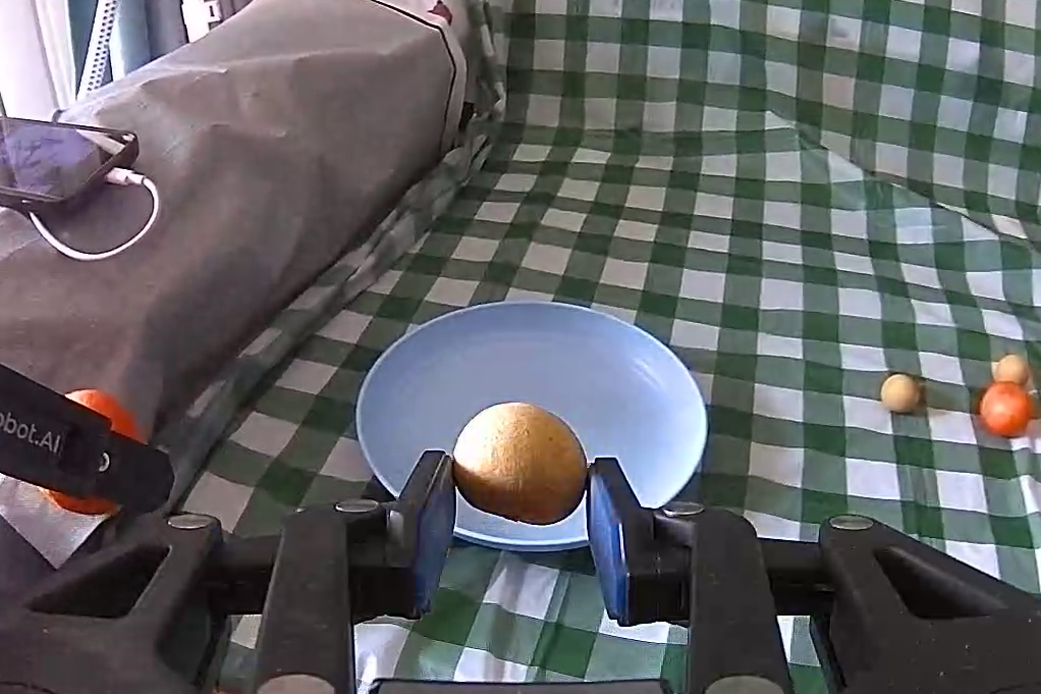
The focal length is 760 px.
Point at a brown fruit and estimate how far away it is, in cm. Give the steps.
Position in the image: (521, 462)
Edges: (503, 516), (540, 407)
Size in pixels = sqrt((540 - 503)^2 + (516 - 407)^2) = 115 px
Physical size: about 2.0 cm
Distance = focal length * physical size / size in pixels = 760 * 2.0 / 115 = 13.2 cm
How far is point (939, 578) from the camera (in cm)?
7.4
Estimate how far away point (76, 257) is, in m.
0.35
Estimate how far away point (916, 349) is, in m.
0.50
